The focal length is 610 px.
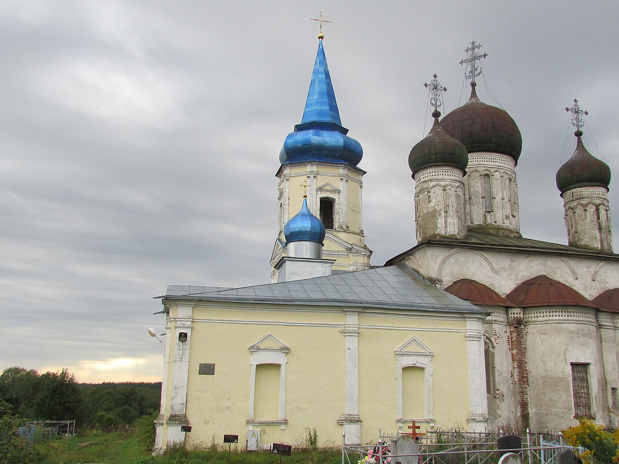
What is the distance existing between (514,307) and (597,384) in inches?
118

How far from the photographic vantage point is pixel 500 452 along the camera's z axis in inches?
357

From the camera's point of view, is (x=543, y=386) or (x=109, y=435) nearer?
(x=543, y=386)

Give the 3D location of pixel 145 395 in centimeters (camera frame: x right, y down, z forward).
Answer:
(-1601, 1595, 6031)

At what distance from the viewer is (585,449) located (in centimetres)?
816

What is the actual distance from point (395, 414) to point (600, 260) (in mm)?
10024

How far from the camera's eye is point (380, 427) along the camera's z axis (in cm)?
1351

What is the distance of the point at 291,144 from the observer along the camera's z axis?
76.8ft

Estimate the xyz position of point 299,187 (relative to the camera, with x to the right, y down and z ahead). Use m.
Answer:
(-0.35, -1.68, 22.86)

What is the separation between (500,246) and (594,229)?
6407mm

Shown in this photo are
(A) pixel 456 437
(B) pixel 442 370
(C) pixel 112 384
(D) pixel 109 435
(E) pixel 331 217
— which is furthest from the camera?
(C) pixel 112 384

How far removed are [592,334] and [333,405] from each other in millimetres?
8184

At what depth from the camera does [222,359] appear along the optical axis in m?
13.2

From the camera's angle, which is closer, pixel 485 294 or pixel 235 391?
pixel 235 391

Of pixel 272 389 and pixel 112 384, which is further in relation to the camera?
pixel 112 384

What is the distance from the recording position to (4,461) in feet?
35.1

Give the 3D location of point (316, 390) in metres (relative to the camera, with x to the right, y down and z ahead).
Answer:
(0.17, 3.49, 13.42)

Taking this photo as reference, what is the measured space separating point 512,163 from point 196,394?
1571 cm

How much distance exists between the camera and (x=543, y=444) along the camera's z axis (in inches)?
413

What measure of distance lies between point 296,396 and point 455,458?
15.6 ft

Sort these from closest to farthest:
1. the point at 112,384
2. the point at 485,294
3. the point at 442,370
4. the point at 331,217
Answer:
1. the point at 442,370
2. the point at 485,294
3. the point at 331,217
4. the point at 112,384

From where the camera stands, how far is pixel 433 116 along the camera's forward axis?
21458 millimetres

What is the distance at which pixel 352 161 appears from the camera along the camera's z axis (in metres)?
23.6
